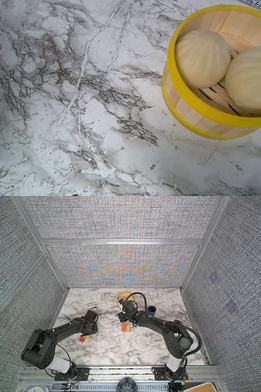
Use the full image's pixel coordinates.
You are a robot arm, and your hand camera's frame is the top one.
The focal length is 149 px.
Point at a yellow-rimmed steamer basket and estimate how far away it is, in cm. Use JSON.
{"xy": [236, 123], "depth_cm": 15.9}
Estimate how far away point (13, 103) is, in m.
0.245
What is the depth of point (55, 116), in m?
0.234
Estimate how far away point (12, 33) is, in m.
0.291
